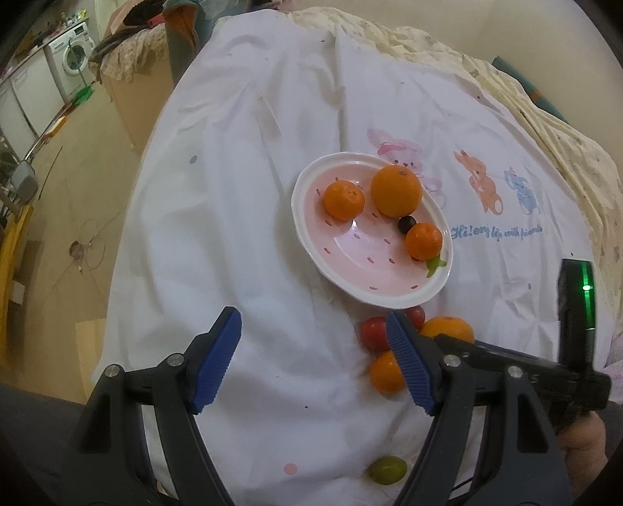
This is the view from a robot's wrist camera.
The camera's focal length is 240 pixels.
Taking depth into account, what's the distance between the small mandarin at (386, 372) and pixel (506, 338)?
Answer: 8.1 inches
For the log: distance between the pink-and-white plate at (339, 276) and the small dark berry at (407, 223)?
Answer: 4.8 inches
Please compare pixel (242, 151) and the small mandarin at (386, 372) and say which is nearer to the camera.
Answer: The small mandarin at (386, 372)
In three-dimensional space, how far apart are pixel (199, 310) and pixel (289, 171)?
Answer: 7.0 inches
What is the depth value of the pink-and-white plate at (339, 276)?
Answer: 8.4 inches
